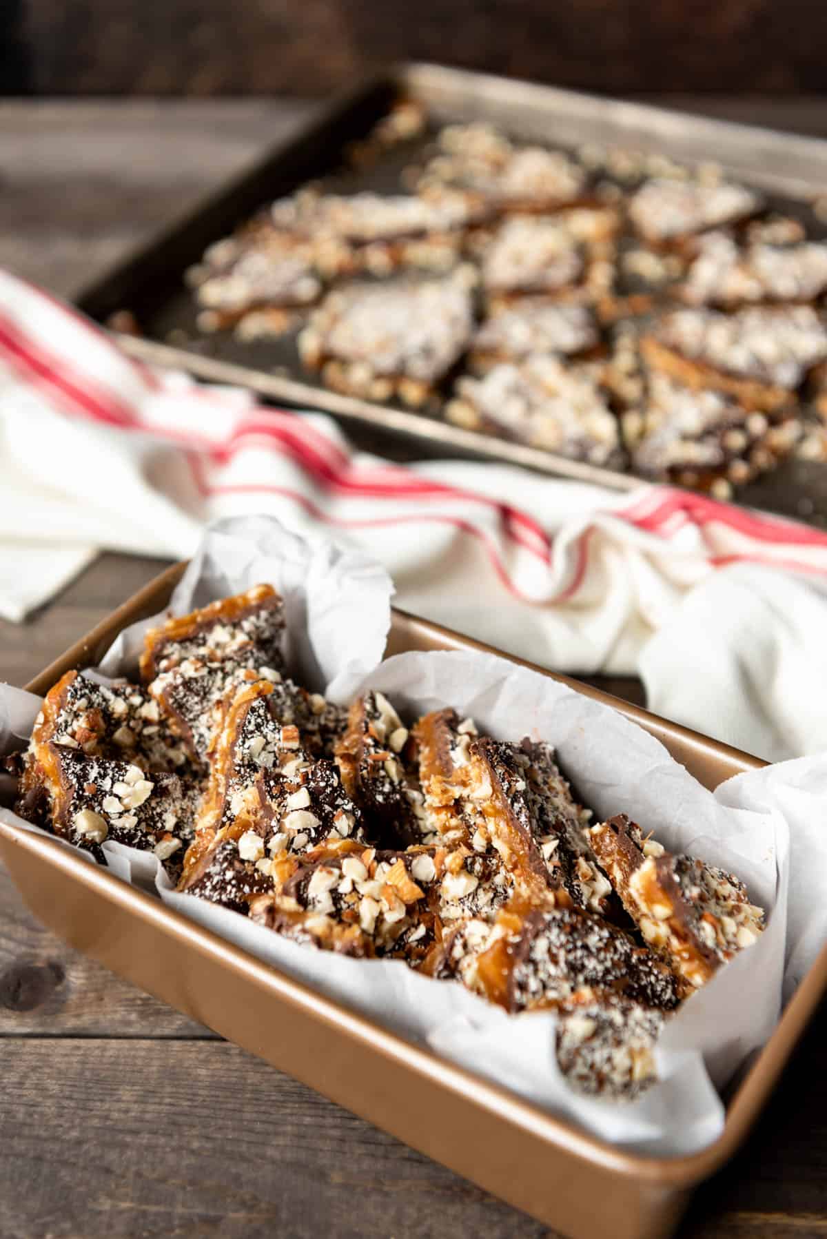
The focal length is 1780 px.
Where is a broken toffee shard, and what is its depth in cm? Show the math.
Position in the image: (212, 661)
Edges: (164, 714), (274, 590)
Span in pixels = sqrt((274 - 164)**2 + (714 - 590)**2) = 166 px
True span ~ 4.8 cm
Distance = focal length * true span / span in pixels = 1780 * 4.8 / 166 = 51.5 cm
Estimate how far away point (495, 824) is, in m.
0.47
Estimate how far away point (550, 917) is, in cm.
43.5
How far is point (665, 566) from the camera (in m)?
0.62
